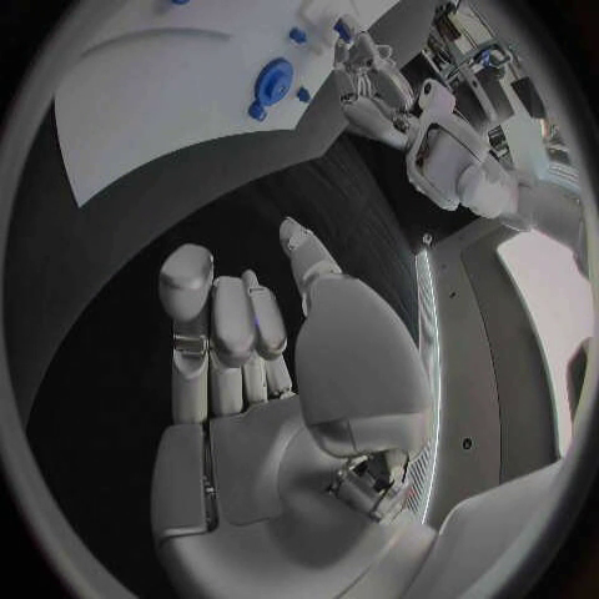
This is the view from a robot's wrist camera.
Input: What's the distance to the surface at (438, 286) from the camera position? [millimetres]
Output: 2024
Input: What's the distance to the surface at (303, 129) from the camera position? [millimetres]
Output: 346
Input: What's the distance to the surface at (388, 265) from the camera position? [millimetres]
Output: 1628
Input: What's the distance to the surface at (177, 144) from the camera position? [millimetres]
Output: 132
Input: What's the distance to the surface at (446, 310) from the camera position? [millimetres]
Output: 1797
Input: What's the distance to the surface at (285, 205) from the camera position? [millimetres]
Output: 913
